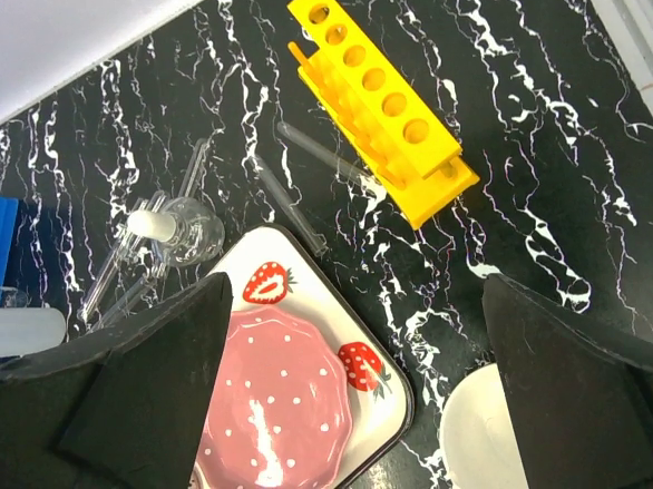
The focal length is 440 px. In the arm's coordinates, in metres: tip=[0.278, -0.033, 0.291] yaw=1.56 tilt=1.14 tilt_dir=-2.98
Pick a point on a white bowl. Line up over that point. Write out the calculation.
White bowl: pixel (478, 445)
Going straight down, the gripper lands at: (468, 312)
Error right in the picture ~ 0.008 m
Error up in the picture ~ -0.101 m
Picture right, in the arm's axes = (cos(yaw), sin(yaw)) = (cos(1.56), sin(1.56)) = (0.011, 1.000)
Picture up, in the arm's axes = (-sin(yaw), cos(yaw)) = (-1.000, 0.011)
Move = error right * picture right + error up * picture up = 0.008 * (0.011, 1.000) + (-0.101) * (-1.000, 0.011) = (0.101, 0.007) m
New position = tip + move = (0.278, -0.033) + (0.101, 0.007) = (0.379, -0.026) m
Length of the move = sqrt(0.101**2 + 0.007**2) = 0.101 m
Lined up to begin with (within 0.02 m)? 0.101 >= 0.02, so no
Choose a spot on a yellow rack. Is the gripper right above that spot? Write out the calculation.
Yellow rack: pixel (374, 100)
Going straight down, the gripper lands at: (468, 312)
Error right in the picture ~ -0.052 m
Error up in the picture ~ 0.175 m
Picture right, in the arm's axes = (cos(yaw), sin(yaw)) = (cos(1.56), sin(1.56)) = (0.011, 1.000)
Picture up, in the arm's axes = (-sin(yaw), cos(yaw)) = (-1.000, 0.011)
Move = error right * picture right + error up * picture up = -0.052 * (0.011, 1.000) + 0.175 * (-1.000, 0.011) = (-0.176, -0.050) m
New position = tip + move = (0.278, -0.033) + (-0.176, -0.050) = (0.102, -0.083) m
Length of the move = sqrt((-0.176)**2 + (-0.050)**2) = 0.183 m
Lined up (within 0.02 m)? 0.183 >= 0.02, so no
